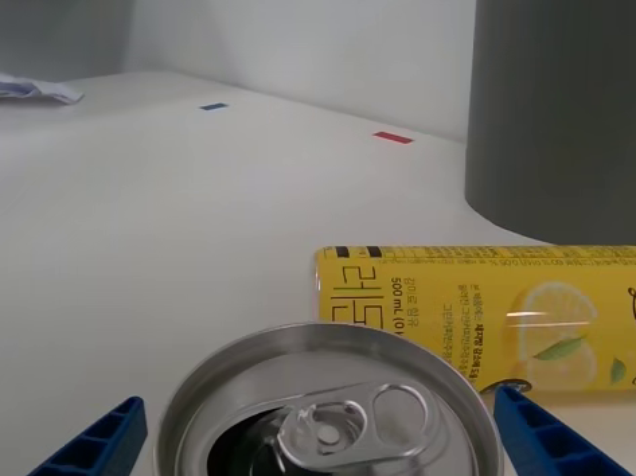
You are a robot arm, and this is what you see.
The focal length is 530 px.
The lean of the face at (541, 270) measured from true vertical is 74°.
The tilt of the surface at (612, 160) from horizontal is 85°.
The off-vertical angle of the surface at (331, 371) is 85°.
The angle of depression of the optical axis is 27°.
